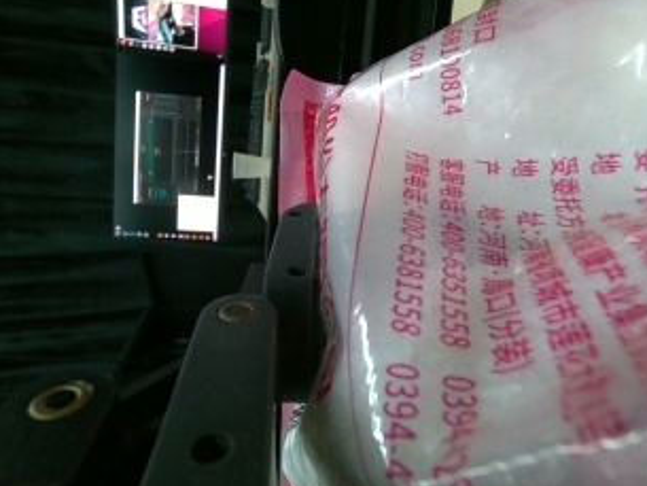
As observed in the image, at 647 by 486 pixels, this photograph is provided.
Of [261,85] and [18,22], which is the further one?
[18,22]

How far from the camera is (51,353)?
81.28 inches

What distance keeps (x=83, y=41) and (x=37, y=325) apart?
1.213m

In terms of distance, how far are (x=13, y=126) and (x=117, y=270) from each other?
0.708 m

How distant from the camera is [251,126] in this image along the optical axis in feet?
5.538

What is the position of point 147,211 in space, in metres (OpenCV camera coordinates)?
(-0.647, -0.118, 1.726)

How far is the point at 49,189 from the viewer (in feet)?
6.440

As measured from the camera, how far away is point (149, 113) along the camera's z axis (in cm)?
167.8

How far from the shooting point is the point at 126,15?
5.299 ft

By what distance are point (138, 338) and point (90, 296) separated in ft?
1.292

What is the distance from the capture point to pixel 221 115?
5.611 feet

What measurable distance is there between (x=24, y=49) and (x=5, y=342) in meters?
1.228

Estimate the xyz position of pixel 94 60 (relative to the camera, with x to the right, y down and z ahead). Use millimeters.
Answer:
(-923, -737, 1889)

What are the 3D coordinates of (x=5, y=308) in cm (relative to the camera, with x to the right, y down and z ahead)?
(-136.4, 28.2, 202.5)

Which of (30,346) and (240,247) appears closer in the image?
(240,247)

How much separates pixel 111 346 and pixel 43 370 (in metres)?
0.313

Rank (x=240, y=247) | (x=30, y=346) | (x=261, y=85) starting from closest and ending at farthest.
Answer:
(x=261, y=85)
(x=240, y=247)
(x=30, y=346)

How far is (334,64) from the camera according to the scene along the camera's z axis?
1.245m

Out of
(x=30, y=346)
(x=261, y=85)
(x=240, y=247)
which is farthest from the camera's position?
(x=30, y=346)

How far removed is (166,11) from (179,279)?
1.010m

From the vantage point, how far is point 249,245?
1792mm

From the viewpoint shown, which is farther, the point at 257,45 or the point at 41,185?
the point at 41,185

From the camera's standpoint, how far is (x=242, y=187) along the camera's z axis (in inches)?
68.73
